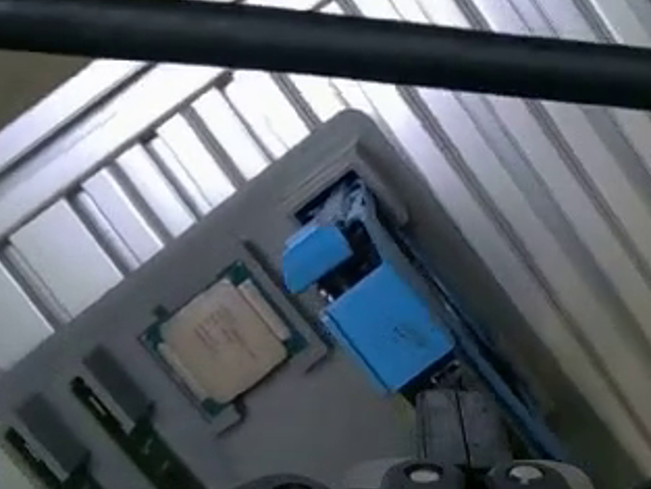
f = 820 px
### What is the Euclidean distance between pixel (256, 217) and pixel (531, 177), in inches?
4.6 in

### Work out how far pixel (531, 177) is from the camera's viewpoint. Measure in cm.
34.0 cm

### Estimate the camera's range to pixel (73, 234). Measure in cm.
35.7 cm

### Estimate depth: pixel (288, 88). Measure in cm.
34.1 cm

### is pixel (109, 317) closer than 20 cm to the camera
no

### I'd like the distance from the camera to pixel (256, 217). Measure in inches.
13.5 in

